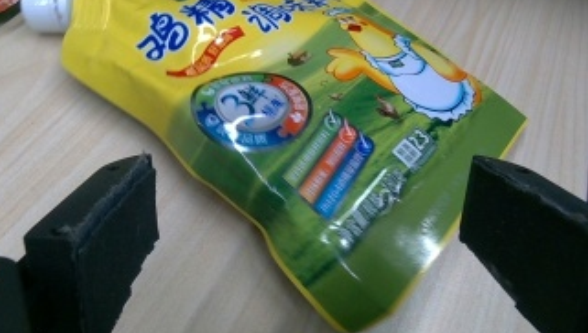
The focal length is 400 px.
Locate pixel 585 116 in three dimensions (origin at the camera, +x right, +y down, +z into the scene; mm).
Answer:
(145, -25, 203)

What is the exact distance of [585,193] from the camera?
178 millimetres

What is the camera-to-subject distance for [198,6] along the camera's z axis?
0.546ft

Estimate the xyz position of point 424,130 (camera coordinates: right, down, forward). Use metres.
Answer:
(0.048, -0.013, 0.148)

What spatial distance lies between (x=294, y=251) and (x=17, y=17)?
174 mm

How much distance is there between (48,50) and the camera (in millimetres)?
174

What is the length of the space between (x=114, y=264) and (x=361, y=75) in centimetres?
11.5

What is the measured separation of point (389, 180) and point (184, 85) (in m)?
0.081

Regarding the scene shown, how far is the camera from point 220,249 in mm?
140

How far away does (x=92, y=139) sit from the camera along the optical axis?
0.154 metres

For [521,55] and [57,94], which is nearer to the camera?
[57,94]

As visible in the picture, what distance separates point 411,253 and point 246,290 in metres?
0.055

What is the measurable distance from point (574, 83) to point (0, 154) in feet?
0.891

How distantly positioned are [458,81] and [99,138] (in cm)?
14.9

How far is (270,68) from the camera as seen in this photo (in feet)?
0.497

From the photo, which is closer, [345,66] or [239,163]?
[239,163]

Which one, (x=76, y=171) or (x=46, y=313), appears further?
(x=76, y=171)

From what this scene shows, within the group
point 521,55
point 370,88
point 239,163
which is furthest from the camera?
point 521,55

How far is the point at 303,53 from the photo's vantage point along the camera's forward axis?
15.7 cm

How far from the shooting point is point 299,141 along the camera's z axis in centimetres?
13.6

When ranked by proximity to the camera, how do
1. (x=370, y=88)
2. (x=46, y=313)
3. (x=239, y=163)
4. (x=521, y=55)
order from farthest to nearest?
(x=521, y=55), (x=370, y=88), (x=239, y=163), (x=46, y=313)

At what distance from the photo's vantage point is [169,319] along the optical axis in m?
0.126

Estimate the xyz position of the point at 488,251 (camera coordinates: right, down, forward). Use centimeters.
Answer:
(4.2, 1.8, 8.9)
